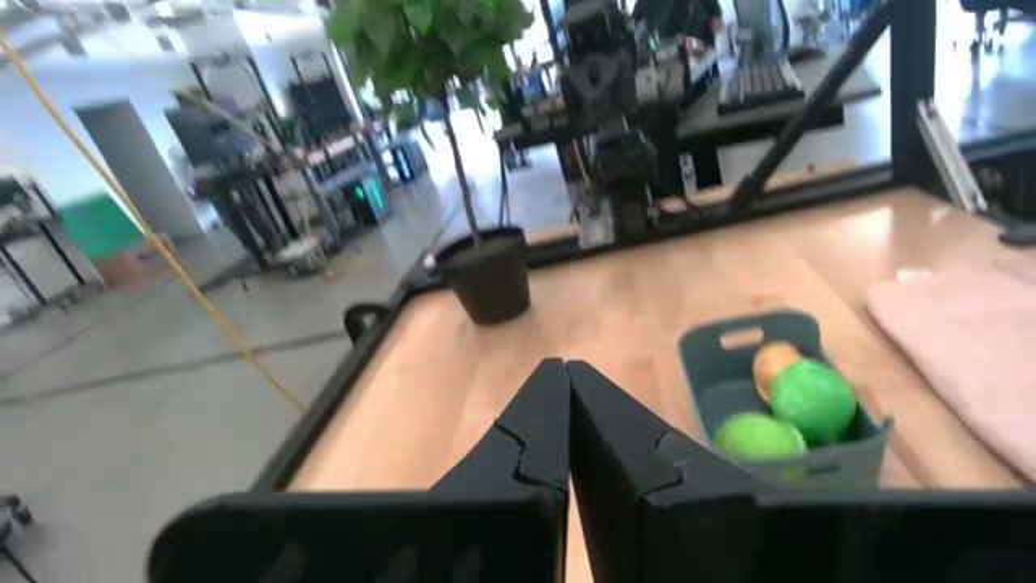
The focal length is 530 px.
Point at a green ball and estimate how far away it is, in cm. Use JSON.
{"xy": [815, 397], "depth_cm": 33.5}
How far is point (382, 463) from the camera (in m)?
0.484
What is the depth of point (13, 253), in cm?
508.3
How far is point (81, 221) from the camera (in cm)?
536.1
